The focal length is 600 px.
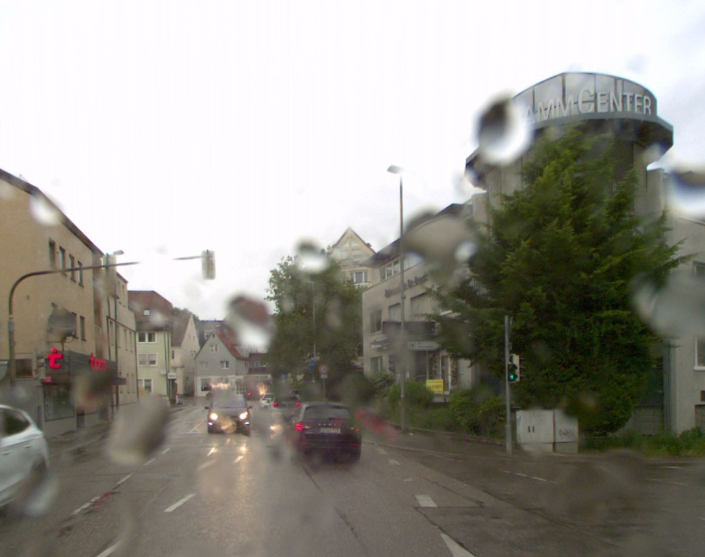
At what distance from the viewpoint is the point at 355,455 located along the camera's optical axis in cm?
1407

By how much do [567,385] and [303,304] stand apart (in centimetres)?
3321

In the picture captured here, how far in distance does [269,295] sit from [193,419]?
66.6 feet

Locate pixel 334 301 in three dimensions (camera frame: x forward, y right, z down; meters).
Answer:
(49.69, -1.70, 2.02)

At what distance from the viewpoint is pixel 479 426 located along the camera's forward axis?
917 inches

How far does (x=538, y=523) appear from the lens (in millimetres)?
7598

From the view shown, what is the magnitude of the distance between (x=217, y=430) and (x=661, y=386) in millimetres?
19822

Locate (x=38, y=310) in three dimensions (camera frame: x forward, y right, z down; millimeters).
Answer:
(22447, -12307, 1176)

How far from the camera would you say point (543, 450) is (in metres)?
20.0

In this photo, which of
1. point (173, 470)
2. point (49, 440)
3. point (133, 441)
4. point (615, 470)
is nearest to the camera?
point (49, 440)

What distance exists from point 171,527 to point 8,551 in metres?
1.74

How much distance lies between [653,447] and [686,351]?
7.22 m

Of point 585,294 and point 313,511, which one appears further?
point 585,294

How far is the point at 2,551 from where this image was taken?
5.49 meters

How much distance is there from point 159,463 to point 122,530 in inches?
277

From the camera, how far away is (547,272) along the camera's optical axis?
21160 mm

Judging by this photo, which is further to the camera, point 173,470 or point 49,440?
point 173,470

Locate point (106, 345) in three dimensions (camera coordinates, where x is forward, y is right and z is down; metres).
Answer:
(33.53, -14.44, 3.75)

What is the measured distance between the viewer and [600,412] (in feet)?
68.4

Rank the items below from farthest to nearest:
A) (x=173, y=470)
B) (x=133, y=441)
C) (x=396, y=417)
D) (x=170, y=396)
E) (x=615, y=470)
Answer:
(x=170, y=396) → (x=396, y=417) → (x=133, y=441) → (x=615, y=470) → (x=173, y=470)

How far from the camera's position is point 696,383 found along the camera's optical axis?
27636 millimetres

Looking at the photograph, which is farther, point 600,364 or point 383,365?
point 383,365

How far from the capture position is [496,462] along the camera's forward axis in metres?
15.9
